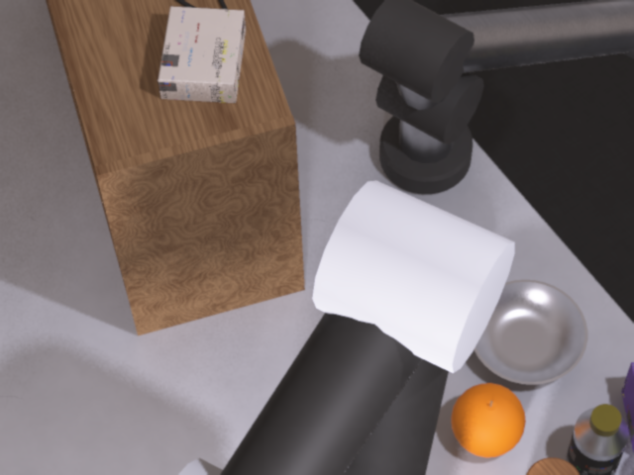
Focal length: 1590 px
Check: the bottle near <598, 441> nearer than 330 centimeters to camera?
A) No
B) Yes
-> B
Check: the box near <202, 54> nearer than 200 centimeters to camera?
A) Yes
B) No
-> A
Check: pixel <43, 70> nearer than 100 centimeters to camera?
A) Yes
B) No
-> B
Check: pixel <473, 444> nearer than 70 centimeters to camera?
A) No
B) Yes
-> A
Check: the bowl near <533, 333> nearer than 400 centimeters to camera?
A) Yes
B) No
-> A
Check: pixel <458, 357> nearer than 50 centimeters to camera?
A) Yes
B) No
-> B
which of pixel <609, 101> and pixel <624, 401> does the camera see from farther away
A) pixel <609, 101>
B) pixel <624, 401>
-> A
